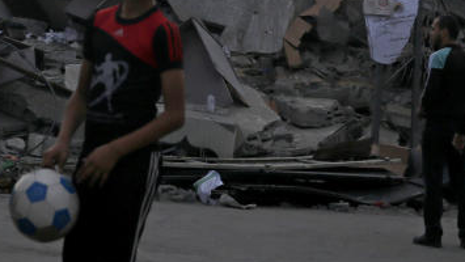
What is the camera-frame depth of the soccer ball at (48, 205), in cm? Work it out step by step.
Edges: (44, 167), (44, 243)
True span parallel to the image plane ≈ 23.9 cm
Span in pixels = 243 - 167 = 76 px
Focal length ≈ 1230 px
Depth = focal length × true span / span in pixels = 1230 × 23.9 / 76 = 386.8 cm
